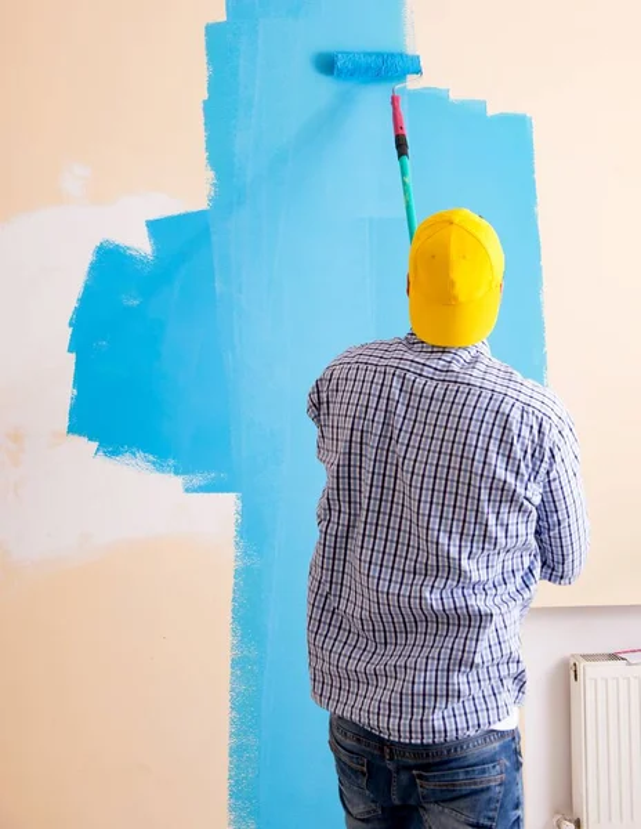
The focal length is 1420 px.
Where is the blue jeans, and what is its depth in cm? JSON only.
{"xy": [428, 781], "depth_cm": 237.9}
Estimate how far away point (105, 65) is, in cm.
319.2
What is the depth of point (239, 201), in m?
3.213
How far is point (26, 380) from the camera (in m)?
3.193
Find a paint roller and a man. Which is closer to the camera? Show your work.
Paint roller: at (379, 75), depth ≈ 321.3 cm
Man: at (437, 546), depth ≈ 232.3 cm
Compare the depths: 232.3 < 321.3
Answer: man
